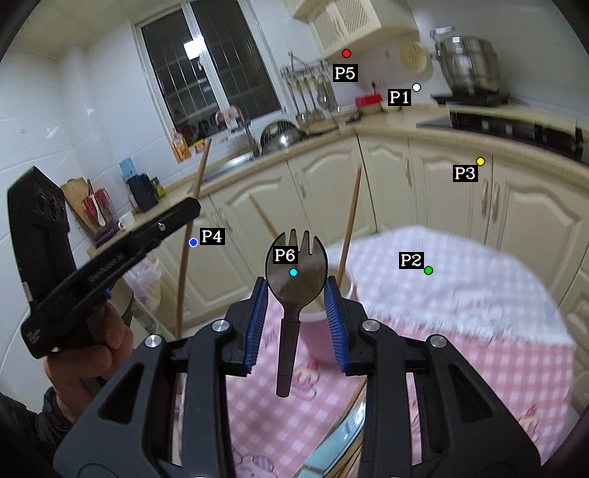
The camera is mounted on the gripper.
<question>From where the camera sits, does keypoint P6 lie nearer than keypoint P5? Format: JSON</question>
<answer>{"result": true}</answer>
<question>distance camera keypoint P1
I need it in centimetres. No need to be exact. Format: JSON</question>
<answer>{"result_cm": 114}</answer>
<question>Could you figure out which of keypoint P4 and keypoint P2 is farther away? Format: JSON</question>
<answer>{"result": "keypoint P4"}</answer>
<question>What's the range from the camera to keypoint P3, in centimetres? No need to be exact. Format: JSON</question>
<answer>{"result_cm": 53}</answer>
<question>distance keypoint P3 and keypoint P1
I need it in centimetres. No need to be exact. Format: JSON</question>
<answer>{"result_cm": 97}</answer>
